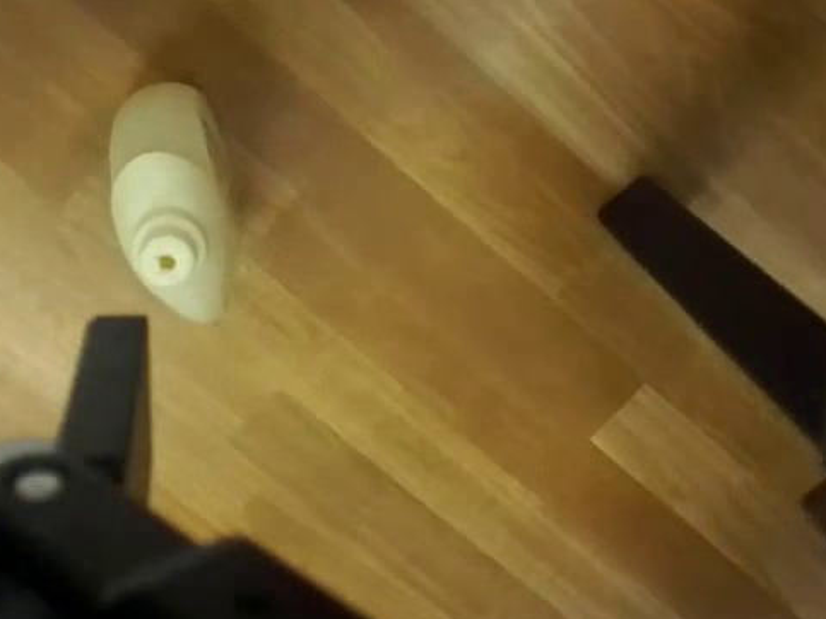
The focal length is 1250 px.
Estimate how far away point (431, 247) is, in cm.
39.6
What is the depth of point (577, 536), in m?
0.427
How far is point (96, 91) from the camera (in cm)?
38.1
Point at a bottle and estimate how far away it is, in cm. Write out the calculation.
Location: (175, 206)
Edge pixels: (112, 216), (229, 194)
Size in the image = √((229 - 112)² + (216 - 194)²) = 119 px
Real size ≈ 3.0 cm
Distance from the camera = focal length · real size / size in the image = 1250 · 3.0 / 119 = 31.5 cm
